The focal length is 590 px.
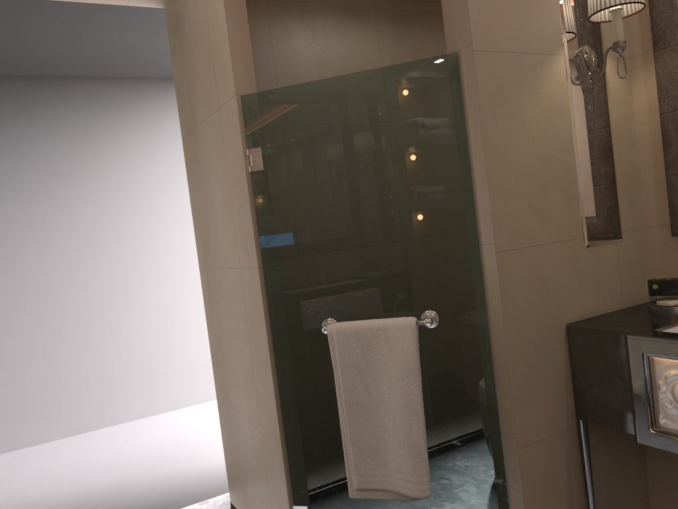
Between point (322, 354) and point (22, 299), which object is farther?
point (322, 354)

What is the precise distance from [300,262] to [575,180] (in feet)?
11.9

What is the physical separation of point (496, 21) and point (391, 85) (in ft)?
12.0

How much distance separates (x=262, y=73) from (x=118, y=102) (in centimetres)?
217

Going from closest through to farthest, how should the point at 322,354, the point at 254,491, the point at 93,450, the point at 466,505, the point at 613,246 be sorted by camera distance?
the point at 613,246, the point at 254,491, the point at 93,450, the point at 466,505, the point at 322,354

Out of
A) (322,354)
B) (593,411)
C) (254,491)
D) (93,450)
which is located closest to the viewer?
(593,411)

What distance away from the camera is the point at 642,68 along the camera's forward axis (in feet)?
7.12

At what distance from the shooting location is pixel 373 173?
214 inches

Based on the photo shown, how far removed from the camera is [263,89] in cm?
286

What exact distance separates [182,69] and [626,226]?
1987mm

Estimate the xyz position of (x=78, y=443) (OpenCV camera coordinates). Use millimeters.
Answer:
(-1847, 1335, 4163)

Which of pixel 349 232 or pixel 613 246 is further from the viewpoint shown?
pixel 349 232

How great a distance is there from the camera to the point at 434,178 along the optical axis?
17.4 feet

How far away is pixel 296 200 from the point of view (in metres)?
5.54

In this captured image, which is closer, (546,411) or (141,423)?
(546,411)

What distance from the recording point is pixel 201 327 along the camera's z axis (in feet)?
15.8

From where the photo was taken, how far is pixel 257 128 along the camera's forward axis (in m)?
5.31

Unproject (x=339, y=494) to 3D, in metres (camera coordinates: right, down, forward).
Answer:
(0.00, 2.00, 4.90)

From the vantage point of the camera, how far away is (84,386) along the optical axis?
4391 millimetres

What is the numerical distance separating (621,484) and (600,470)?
131 mm

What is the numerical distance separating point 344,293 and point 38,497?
113 inches

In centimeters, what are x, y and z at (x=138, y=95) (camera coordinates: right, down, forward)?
(-158, -125, 462)

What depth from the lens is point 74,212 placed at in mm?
4382
